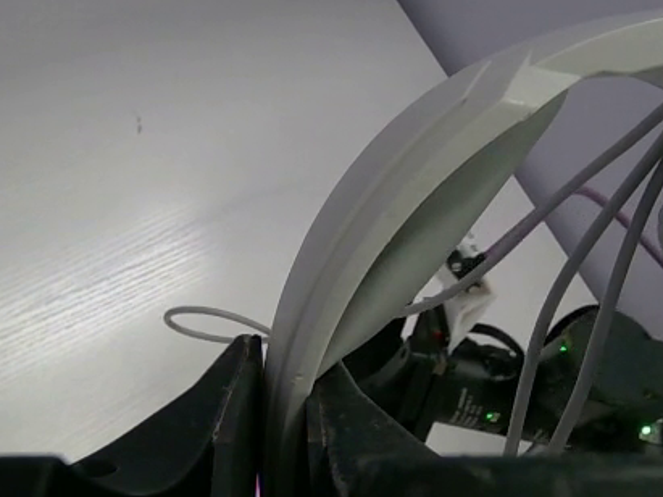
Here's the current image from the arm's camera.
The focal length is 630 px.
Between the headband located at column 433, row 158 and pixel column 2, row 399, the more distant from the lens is pixel column 2, row 399.
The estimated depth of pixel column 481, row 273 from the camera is 39 centimeters.
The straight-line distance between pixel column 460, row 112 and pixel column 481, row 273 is 29 centimeters.
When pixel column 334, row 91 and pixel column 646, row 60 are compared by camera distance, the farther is pixel column 334, row 91.
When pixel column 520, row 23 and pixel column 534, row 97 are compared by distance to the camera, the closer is pixel column 534, row 97.
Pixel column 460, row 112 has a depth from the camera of 11 centimeters.
